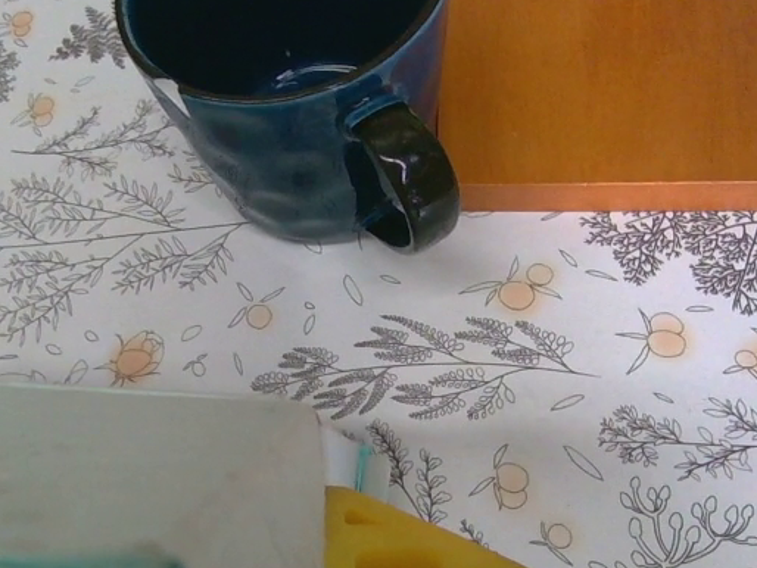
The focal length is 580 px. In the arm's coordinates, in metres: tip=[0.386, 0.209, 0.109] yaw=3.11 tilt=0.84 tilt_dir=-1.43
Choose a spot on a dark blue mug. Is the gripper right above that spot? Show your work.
Dark blue mug: pixel (292, 62)
Going straight down, the gripper lands at: (366, 530)
Gap right in the image: about -0.017 m
Gap up in the image: about 0.171 m
Image right, in the arm's axes = (cos(yaw), sin(yaw)) = (cos(3.11), sin(3.11)) = (-1.000, 0.032)
Image up, in the arm's axes = (-sin(yaw), cos(yaw)) = (-0.032, -1.000)
Move = gap right * image right + gap up * image up = -0.017 * (-1.000, 0.032) + 0.171 * (-0.032, -1.000) = (0.012, -0.172) m
New position = tip + move = (0.386, 0.209) + (0.012, -0.172) = (0.398, 0.037) m
Length of the move = sqrt(0.012^2 + (-0.172)^2) = 0.172 m
Lined up (within 0.02 m)? 0.172 >= 0.02, so no
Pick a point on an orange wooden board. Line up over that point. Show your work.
Orange wooden board: pixel (610, 90)
Going straight down, the gripper lands at: (366, 530)
Gap right in the image: about 0.094 m
Gap up in the image: about 0.140 m
Image right, in the arm's axes = (cos(yaw), sin(yaw)) = (cos(3.11), sin(3.11)) = (-1.000, 0.032)
Image up, in the arm's axes = (-sin(yaw), cos(yaw)) = (-0.032, -1.000)
Move = gap right * image right + gap up * image up = 0.094 * (-1.000, 0.032) + 0.140 * (-0.032, -1.000) = (-0.098, -0.137) m
New position = tip + move = (0.386, 0.209) + (-0.098, -0.137) = (0.288, 0.072) m
Length of the move = sqrt((-0.098)^2 + (-0.137)^2) = 0.168 m
Already lined up (within 0.02 m)? 0.168 >= 0.02, so no
